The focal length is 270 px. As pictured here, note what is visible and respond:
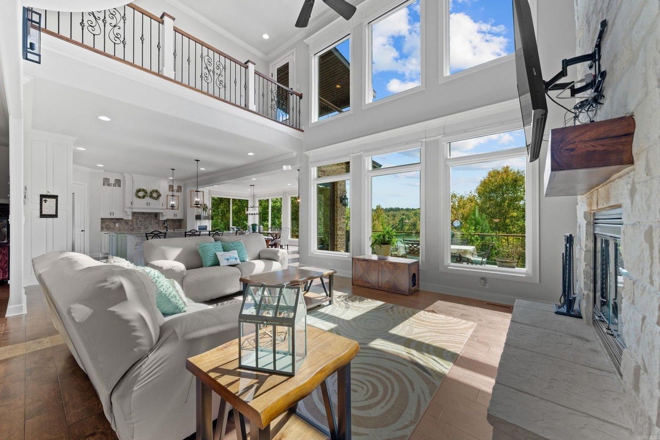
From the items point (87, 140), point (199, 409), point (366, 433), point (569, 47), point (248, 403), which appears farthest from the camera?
point (87, 140)

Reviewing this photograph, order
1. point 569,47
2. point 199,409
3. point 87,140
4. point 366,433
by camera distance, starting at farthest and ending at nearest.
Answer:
point 87,140 > point 569,47 > point 366,433 > point 199,409

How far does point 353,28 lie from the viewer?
5.64m

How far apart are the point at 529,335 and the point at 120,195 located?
434 inches

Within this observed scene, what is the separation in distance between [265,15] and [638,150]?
7305 millimetres

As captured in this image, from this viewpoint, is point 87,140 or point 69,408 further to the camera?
point 87,140

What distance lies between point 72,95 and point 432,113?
16.8 ft

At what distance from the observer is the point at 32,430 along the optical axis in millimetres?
1522

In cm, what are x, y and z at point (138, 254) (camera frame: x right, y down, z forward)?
(-383, 69, 549)

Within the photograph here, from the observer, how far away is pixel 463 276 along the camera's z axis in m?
4.25

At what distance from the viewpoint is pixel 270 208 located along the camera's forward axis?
13.3 m

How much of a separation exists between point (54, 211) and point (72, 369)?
440 cm

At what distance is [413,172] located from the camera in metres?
4.91

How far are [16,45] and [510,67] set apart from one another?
18.0 feet

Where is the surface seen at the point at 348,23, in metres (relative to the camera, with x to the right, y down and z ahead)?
(0.38, -4.06, 5.68)

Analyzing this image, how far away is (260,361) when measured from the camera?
0.98m

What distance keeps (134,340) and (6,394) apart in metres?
1.57

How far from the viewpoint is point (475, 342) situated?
8.62ft

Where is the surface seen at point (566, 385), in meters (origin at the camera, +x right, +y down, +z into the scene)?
(1.10, 0.77, 1.27)

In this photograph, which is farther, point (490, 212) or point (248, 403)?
point (490, 212)

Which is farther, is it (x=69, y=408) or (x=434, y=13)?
(x=434, y=13)

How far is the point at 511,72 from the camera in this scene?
3838 mm

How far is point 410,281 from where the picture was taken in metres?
4.27
